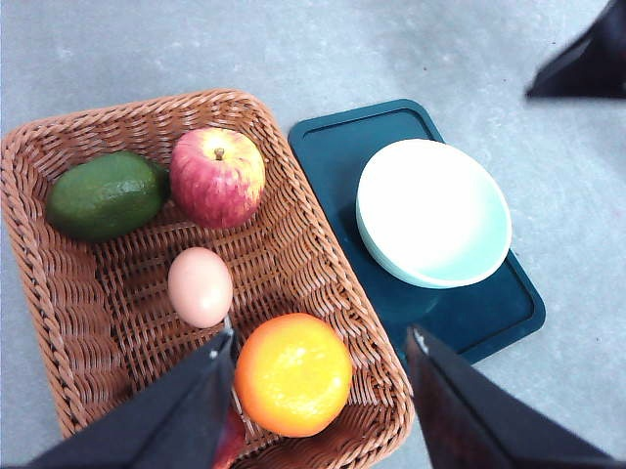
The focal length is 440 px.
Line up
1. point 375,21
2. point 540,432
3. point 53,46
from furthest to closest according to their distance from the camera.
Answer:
point 375,21, point 53,46, point 540,432

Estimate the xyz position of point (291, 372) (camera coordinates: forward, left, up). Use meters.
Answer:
(0.278, 0.021, -0.087)

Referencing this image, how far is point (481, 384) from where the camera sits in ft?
0.31

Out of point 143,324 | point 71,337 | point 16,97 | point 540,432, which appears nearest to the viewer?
point 540,432

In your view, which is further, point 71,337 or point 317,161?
point 317,161

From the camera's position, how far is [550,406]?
0.39 meters

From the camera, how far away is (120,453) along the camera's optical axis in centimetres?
7.1

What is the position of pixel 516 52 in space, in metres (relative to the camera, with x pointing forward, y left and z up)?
(0.589, -0.252, 0.240)

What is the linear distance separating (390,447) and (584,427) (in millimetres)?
220

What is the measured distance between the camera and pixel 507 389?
1.262 ft

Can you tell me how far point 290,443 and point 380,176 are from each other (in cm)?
22.9

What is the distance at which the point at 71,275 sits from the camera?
30.1cm

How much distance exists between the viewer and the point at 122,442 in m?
0.07

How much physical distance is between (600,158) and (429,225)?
0.27m

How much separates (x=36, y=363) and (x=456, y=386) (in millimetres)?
314

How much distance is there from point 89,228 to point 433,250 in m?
0.29

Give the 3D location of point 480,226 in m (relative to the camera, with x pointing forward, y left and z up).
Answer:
(0.406, -0.141, 0.007)

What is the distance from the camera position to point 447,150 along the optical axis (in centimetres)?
41.1

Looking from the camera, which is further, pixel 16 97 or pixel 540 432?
pixel 16 97

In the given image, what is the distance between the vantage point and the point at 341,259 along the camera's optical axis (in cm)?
33.0

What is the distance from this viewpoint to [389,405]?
295mm

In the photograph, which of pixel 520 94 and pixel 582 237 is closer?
pixel 582 237

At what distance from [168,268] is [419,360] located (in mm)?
277
